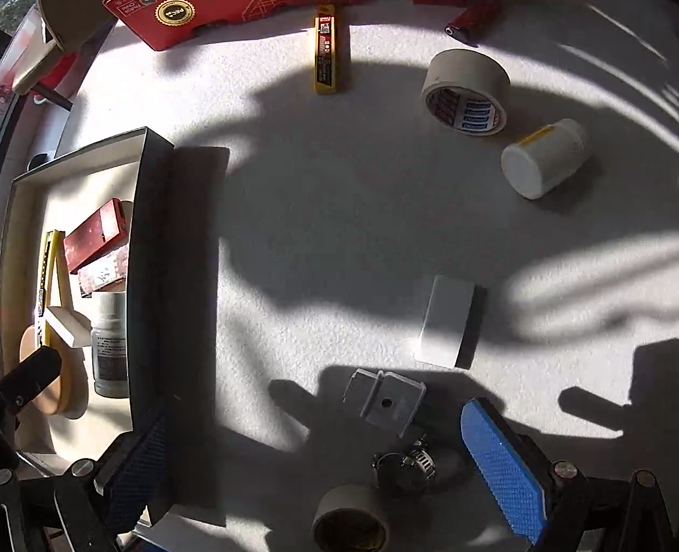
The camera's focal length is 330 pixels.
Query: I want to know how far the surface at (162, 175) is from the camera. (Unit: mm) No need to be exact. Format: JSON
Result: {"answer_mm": 204}
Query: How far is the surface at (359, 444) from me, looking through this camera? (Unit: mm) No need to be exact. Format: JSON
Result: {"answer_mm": 186}
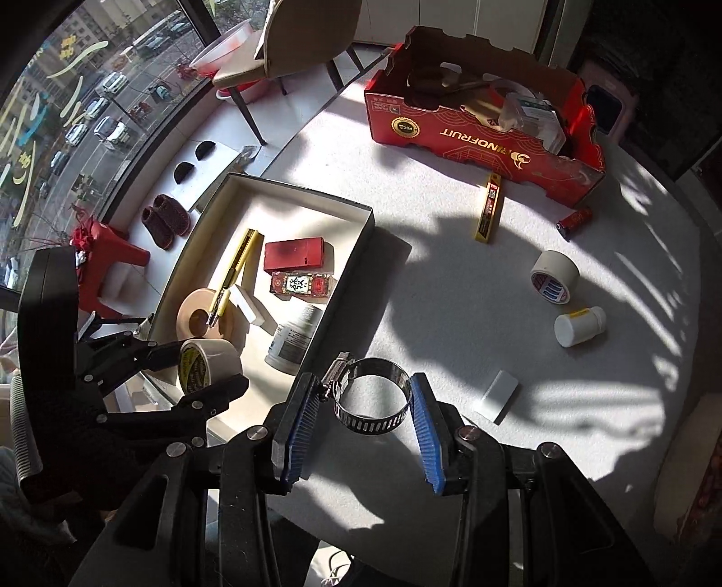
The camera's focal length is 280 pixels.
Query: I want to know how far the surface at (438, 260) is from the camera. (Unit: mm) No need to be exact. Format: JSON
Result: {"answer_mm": 288}
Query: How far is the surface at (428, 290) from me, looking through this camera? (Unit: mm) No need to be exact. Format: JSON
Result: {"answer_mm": 283}
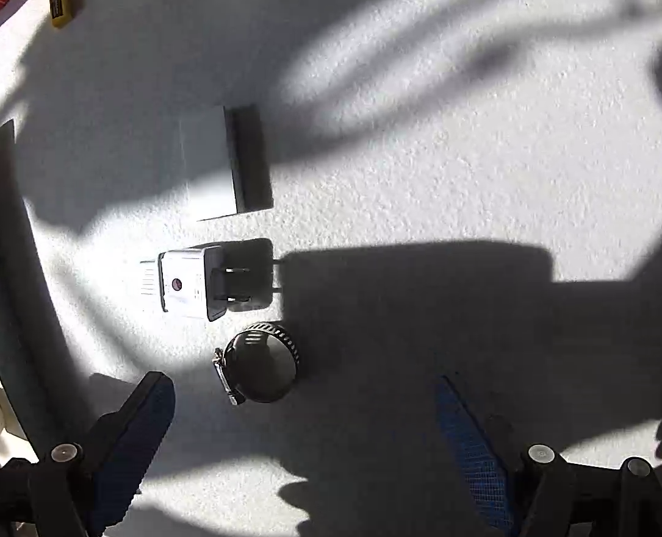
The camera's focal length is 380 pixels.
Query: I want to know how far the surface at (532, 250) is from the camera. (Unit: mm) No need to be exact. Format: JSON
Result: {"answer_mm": 147}
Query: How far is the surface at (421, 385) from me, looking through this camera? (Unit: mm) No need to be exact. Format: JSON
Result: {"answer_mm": 162}
